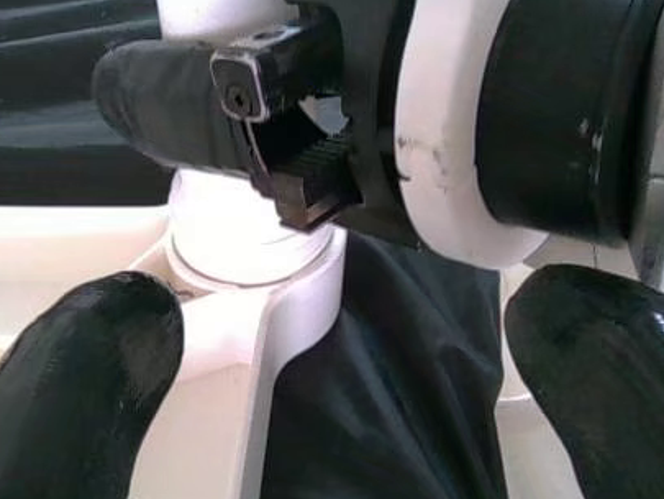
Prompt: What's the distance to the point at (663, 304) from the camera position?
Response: 7.6 centimetres.

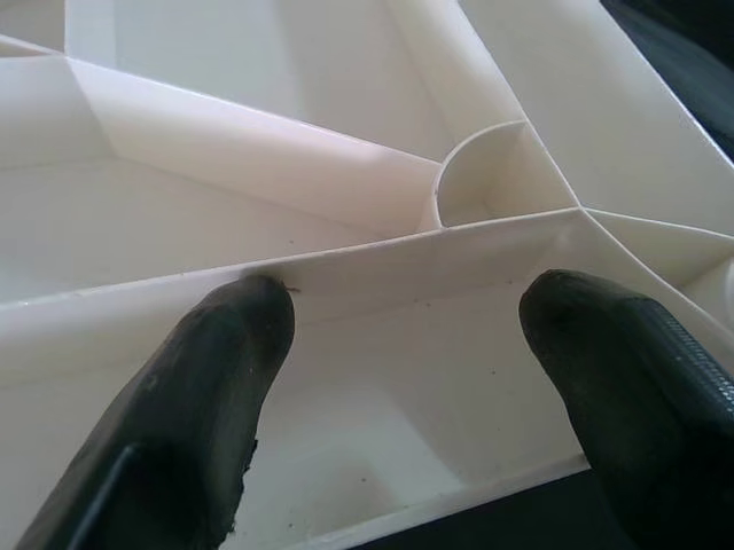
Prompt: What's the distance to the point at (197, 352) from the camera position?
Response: 6.5 centimetres.

